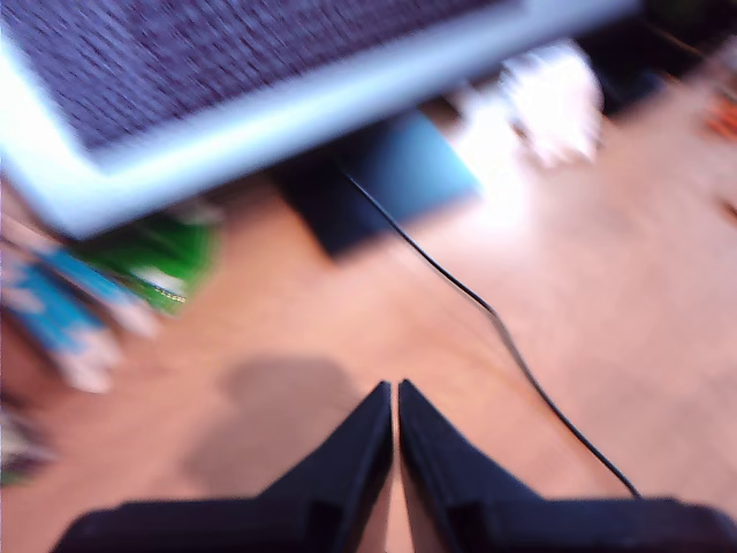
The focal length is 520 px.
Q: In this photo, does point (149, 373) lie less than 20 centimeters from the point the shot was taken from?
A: No.
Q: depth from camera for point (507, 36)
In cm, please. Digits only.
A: 43.4
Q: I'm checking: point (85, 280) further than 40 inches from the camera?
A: No.
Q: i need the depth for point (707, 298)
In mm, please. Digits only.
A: 500
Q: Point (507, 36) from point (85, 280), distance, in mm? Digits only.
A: 422
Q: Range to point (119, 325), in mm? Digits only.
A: 502
